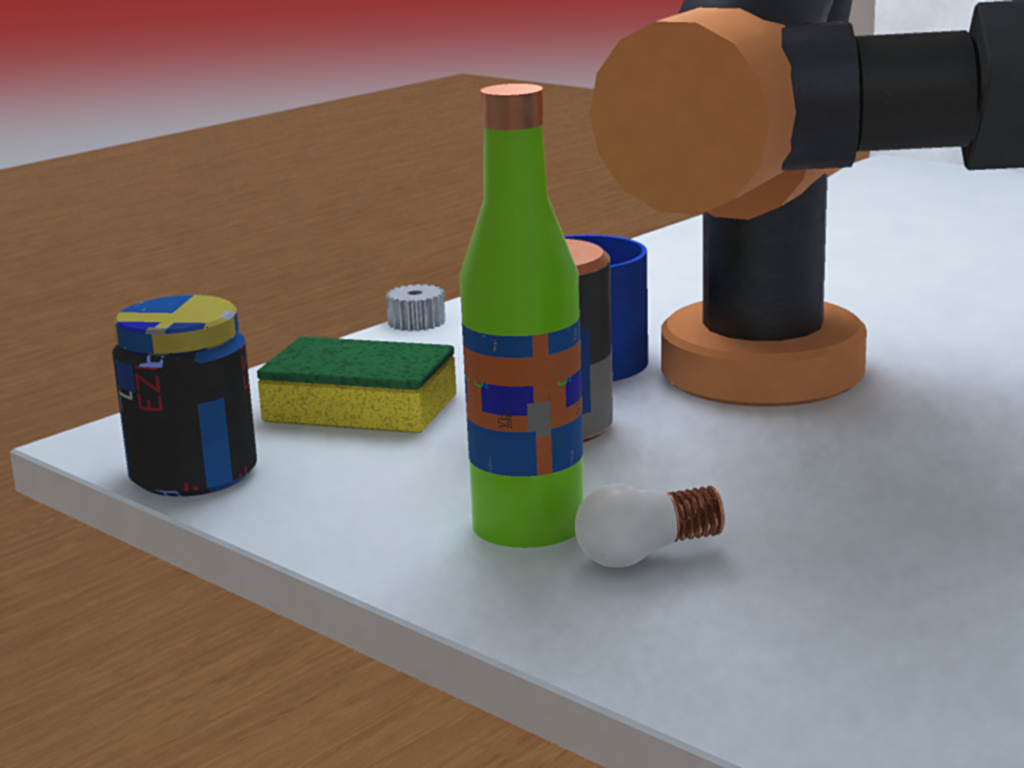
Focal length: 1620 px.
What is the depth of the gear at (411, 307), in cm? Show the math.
Real span ≈ 4.2 cm
Edge pixels: (387, 309), (444, 305)
Span in the image = sqrt((444 - 387)^2 + (309 - 305)^2) = 57 px
Depth = focal length * real span / span in the image = 1620 * 4.2 / 57 = 119.4 cm
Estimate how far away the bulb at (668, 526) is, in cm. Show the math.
Real span ≈ 7.6 cm
Edge pixels: (575, 526), (723, 526)
Span in the image = 723 - 575 = 148 px
Depth = focal length * real span / span in the image = 1620 * 7.6 / 148 = 83.2 cm
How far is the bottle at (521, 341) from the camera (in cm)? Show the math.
Real span ≈ 23.5 cm
Edge pixels: (509, 84), (532, 547)
Span in the image = sqrt((532 - 509)^2 + (547 - 84)^2) = 464 px
Depth = focal length * real span / span in the image = 1620 * 23.5 / 464 = 82.0 cm
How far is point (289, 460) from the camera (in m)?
0.961
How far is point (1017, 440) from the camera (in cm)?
94.6
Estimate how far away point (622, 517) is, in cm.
78.9
